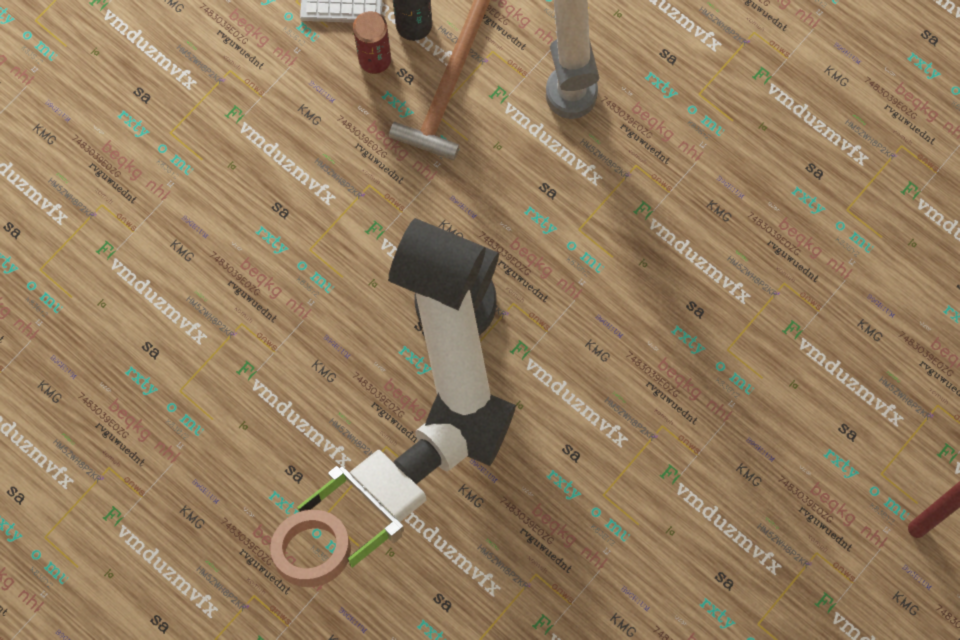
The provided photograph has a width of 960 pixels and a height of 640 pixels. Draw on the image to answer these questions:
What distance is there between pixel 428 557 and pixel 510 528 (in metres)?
0.13

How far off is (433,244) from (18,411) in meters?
0.78

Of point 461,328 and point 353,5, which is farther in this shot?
point 353,5

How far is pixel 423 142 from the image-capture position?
316.9cm

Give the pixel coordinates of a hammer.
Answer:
[444, 92]

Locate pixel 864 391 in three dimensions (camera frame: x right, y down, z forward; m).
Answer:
(0.589, 0.110, 3.083)

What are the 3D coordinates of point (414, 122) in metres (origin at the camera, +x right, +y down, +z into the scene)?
(-0.104, -0.315, 3.205)

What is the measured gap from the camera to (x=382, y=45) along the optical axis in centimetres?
312.9

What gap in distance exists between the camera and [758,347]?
310.3cm

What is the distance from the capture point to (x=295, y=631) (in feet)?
9.82

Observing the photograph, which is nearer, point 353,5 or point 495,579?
point 495,579

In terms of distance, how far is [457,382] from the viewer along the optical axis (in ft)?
9.21

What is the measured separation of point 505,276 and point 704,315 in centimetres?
31.5

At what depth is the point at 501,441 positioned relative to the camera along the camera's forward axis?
113.84 inches

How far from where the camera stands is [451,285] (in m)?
2.72

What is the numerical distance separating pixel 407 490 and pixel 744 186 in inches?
30.58

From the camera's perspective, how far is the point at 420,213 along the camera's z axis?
3164mm
